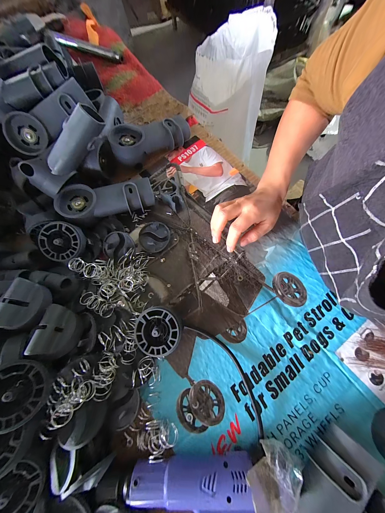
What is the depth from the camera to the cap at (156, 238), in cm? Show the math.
Edges: (154, 221), (154, 254)
Physical span across the line of sight ≈ 6.0 cm
Span in the image = 254 - 221 = 33 px
Focal length ≈ 180 px
Distance = focal length × physical span / span in the image = 180 × 6.0 / 33 = 32.7 cm
